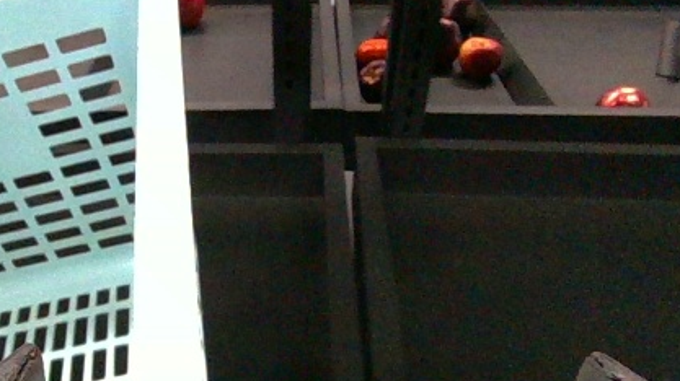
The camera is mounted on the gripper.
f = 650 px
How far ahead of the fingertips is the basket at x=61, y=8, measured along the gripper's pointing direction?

25.9 cm

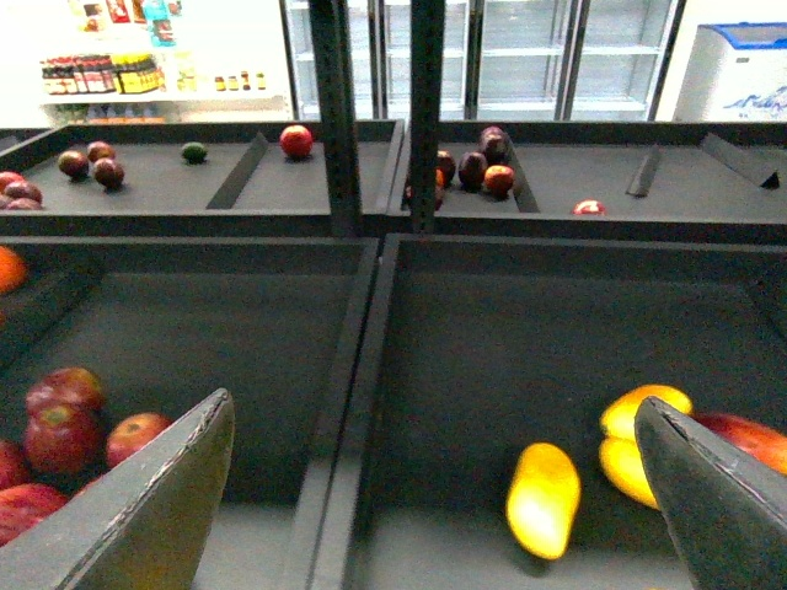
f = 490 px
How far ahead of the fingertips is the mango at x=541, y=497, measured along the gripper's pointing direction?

22.4 cm

